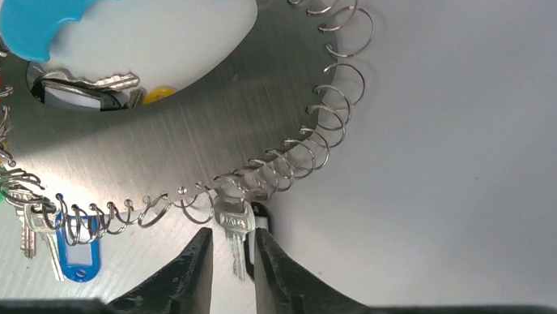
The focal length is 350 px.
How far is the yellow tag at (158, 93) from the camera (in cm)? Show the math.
True span ≈ 1.5 cm
Edges: (143, 99), (172, 88)
Span in the image = √((172 - 143)² + (99 - 88)²) = 31 px
Distance = focal length · true span / span in the image = 350 · 1.5 / 31 = 16.9 cm
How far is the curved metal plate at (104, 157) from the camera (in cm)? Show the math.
True span ≈ 16.8 cm
Edges: (8, 145), (328, 77)
Span in the image = √((328 - 8)² + (145 - 77)²) = 327 px
Distance = focal length · true span / span in the image = 350 · 16.8 / 327 = 18.0 cm
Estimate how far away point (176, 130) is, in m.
0.176
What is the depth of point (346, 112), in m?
0.168
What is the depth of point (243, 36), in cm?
16.0
